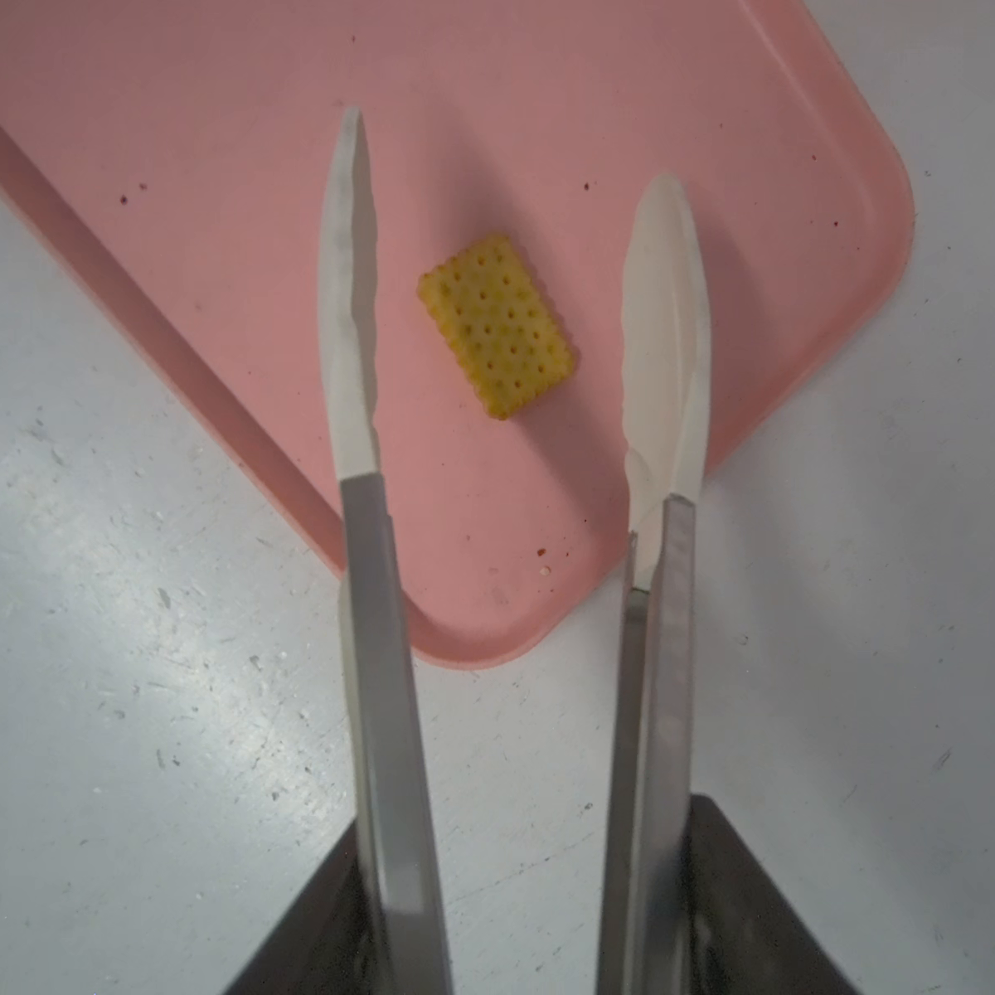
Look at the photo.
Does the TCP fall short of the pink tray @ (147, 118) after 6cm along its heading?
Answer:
Yes
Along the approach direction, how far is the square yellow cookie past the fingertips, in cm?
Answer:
11.9cm
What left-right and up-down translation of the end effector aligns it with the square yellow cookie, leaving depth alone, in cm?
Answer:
0.8cm to the left, 6.9cm up
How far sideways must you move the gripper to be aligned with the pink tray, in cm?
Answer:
11.0cm to the left
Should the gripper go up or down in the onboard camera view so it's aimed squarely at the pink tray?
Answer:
Up
